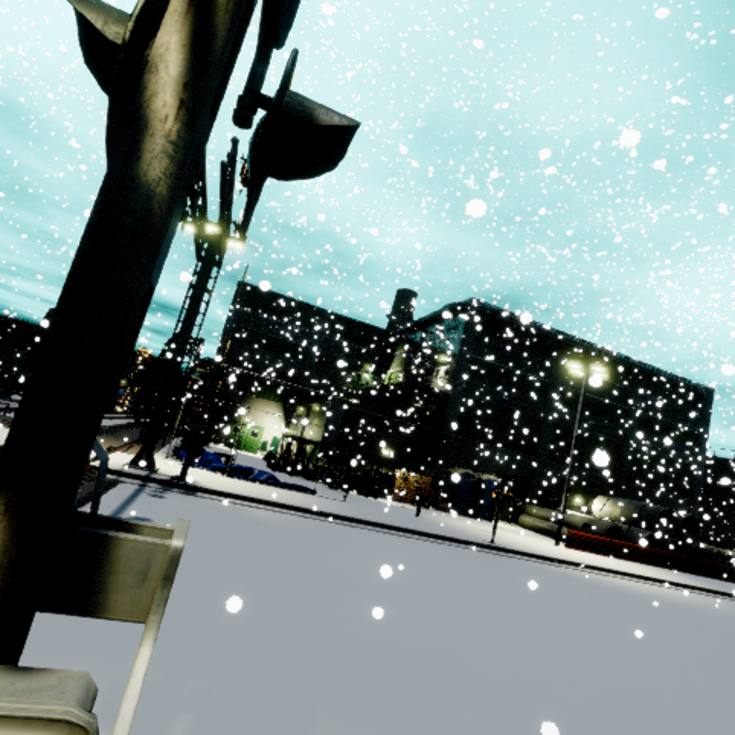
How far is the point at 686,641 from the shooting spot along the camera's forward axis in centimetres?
1157

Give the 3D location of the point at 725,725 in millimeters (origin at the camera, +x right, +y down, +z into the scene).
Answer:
(5253, 5257, 6806)

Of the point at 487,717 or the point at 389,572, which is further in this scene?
the point at 487,717

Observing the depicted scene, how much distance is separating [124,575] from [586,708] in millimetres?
7362

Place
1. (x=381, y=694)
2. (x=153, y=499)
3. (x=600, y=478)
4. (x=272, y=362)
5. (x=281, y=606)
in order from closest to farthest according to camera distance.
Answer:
(x=381, y=694)
(x=281, y=606)
(x=153, y=499)
(x=600, y=478)
(x=272, y=362)

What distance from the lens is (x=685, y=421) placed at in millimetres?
40571

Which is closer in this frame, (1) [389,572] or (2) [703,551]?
(1) [389,572]

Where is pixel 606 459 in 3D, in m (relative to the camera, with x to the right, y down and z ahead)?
(1.40, 0.54, 2.77)

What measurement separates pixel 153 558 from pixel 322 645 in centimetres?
603

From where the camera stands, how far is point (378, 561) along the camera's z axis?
12.4 m

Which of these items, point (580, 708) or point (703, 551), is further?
point (703, 551)

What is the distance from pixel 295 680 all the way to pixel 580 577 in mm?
16081

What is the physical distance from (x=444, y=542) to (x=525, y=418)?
19.9m

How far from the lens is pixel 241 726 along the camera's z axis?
4.30 meters

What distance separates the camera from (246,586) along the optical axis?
8.12 metres

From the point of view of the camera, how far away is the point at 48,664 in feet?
15.2

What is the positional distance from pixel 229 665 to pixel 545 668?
4.99m

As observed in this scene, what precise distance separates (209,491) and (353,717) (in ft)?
40.6

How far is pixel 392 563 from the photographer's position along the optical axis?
12.6 metres

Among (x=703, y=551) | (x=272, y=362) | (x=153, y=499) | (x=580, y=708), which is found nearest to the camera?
(x=580, y=708)

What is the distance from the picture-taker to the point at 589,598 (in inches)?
557

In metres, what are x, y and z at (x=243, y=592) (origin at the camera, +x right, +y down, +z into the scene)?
(-1.95, 3.59, 7.81)

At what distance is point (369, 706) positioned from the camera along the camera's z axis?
16.8 feet
